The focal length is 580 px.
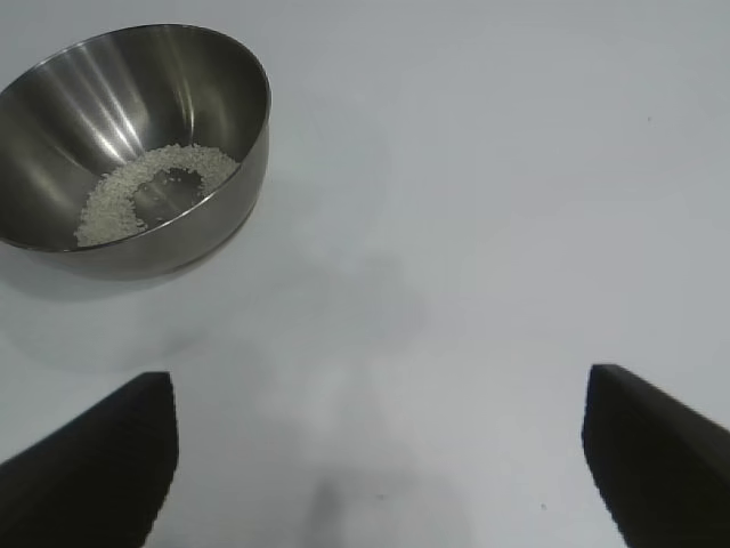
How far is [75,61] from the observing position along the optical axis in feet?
1.457

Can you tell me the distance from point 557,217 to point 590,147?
0.083 meters

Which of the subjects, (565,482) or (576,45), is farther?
(576,45)

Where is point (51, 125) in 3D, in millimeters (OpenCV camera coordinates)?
(-236, -102, 440)

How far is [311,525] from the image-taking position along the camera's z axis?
1.024ft

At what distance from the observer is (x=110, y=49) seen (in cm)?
45.3

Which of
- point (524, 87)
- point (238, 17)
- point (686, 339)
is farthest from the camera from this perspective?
point (238, 17)

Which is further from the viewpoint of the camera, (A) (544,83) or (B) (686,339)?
(A) (544,83)

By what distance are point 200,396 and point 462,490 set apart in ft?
0.539

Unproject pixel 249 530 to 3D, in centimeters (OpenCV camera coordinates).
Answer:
(-6.3, 14.2, 31.2)

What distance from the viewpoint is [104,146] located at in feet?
1.524

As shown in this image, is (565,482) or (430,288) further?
(430,288)

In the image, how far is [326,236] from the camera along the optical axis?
43.2 centimetres

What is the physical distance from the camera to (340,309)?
393 mm

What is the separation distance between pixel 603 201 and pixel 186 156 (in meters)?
0.329

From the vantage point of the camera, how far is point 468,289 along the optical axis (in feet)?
1.308

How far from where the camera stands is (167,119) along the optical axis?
48.1 cm

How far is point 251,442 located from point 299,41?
0.405 m

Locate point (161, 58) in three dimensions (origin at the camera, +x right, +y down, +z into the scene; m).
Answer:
(-0.163, -0.159, 0.464)

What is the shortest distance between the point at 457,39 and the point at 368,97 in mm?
122

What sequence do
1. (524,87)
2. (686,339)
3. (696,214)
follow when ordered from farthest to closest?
(524,87) → (696,214) → (686,339)

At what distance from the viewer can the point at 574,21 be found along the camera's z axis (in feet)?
1.924
